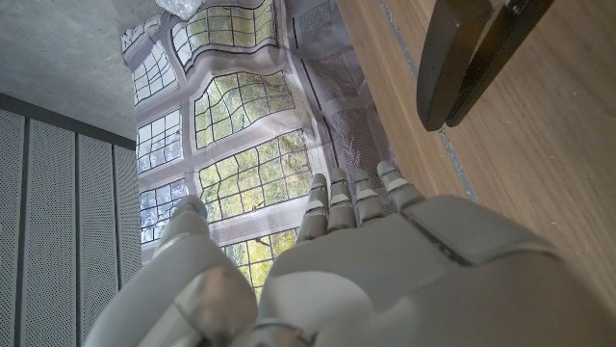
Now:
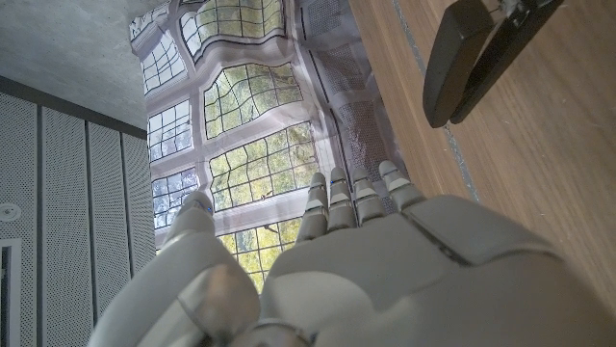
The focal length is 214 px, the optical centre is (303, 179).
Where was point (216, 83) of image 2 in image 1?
[206, 92]
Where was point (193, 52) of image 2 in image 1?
[184, 62]
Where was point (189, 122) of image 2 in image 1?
[179, 132]
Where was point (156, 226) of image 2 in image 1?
[143, 241]
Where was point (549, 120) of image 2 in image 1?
[557, 117]
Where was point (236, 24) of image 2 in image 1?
[227, 34]
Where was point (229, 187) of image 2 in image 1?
[219, 198]
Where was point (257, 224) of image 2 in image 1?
[248, 236]
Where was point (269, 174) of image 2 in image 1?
[261, 185]
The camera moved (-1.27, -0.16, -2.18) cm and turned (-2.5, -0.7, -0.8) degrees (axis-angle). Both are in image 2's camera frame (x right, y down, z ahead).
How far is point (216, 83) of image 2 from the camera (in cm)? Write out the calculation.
Match in image 1: (206, 92)
Lens distortion: small, but non-square pixels can throw off triangulation
Depth by eye ≈ 68.7 cm
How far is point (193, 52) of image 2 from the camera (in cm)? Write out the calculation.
Match in image 1: (184, 62)
Lens distortion: small, but non-square pixels can throw off triangulation
Depth by eye ≈ 72.7 cm
